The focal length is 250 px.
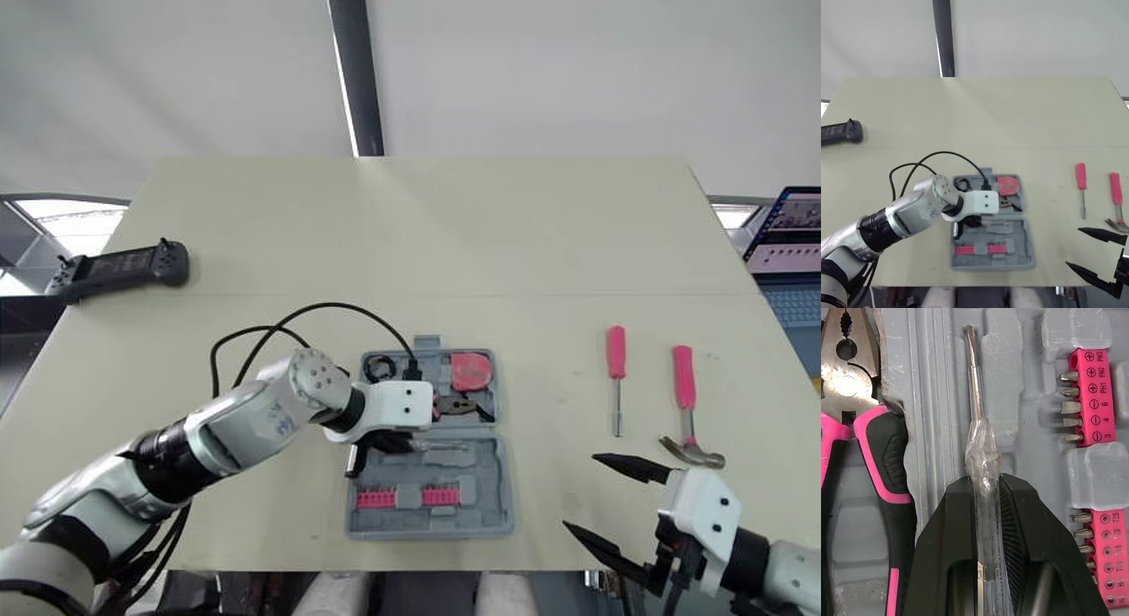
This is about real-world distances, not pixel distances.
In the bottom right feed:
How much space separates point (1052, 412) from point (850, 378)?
0.094 m

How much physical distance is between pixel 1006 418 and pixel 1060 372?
0.038 meters

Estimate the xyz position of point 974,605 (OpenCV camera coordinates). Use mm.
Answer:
(0, 36, 62)

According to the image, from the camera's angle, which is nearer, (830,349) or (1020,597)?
(1020,597)

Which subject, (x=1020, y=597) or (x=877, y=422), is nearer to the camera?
(x=1020, y=597)

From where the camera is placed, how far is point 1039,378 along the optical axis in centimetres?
12.1

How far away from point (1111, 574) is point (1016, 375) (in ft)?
0.324

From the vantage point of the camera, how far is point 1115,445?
0.371ft

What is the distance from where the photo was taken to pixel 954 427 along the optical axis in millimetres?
110

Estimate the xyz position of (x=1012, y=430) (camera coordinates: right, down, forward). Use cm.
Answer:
(1.6, -1.4, 11.3)

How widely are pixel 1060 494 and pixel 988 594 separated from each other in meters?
0.055

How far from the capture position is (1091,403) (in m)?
0.116

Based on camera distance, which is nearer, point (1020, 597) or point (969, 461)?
point (1020, 597)

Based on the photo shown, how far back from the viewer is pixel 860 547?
11.2 cm

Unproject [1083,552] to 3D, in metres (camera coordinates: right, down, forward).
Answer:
(0.050, 0.041, 0.116)

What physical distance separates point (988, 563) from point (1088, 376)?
0.309ft

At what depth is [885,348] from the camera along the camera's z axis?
0.111 m

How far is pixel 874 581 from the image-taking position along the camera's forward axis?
4.37 inches

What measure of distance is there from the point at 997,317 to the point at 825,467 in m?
0.103

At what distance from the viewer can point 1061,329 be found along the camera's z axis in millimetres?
117

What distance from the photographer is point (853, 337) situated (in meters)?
0.111
